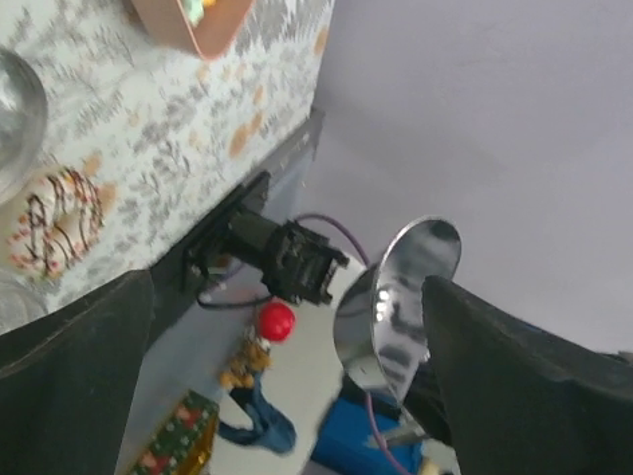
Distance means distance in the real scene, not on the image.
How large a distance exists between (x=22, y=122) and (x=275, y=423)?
185.1cm

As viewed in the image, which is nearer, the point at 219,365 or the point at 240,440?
the point at 219,365

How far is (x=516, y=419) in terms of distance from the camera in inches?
3.54

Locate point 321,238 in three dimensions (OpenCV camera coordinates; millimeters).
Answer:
(5, 0, 596)

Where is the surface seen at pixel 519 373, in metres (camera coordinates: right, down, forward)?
(0.033, 0.022, 0.089)

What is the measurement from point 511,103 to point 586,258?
0.271 metres

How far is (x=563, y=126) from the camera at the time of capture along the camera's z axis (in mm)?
710

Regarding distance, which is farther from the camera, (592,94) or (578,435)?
(592,94)

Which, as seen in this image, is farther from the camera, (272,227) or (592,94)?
(592,94)

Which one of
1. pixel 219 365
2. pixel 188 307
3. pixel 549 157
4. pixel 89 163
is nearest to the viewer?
pixel 89 163

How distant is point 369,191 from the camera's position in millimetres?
898

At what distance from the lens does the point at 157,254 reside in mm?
501

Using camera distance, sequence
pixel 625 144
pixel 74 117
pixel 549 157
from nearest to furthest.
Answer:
pixel 74 117
pixel 625 144
pixel 549 157

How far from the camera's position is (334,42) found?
75.9cm

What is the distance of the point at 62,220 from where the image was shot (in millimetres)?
298

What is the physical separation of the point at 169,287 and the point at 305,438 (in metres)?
2.048

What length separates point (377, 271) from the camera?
21.2 centimetres

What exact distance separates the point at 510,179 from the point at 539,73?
0.161 metres

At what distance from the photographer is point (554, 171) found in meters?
0.749

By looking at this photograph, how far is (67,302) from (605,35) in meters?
0.653

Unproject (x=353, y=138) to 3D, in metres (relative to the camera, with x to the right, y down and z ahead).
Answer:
(0.059, -0.159, 0.848)

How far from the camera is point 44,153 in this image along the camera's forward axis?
303 mm
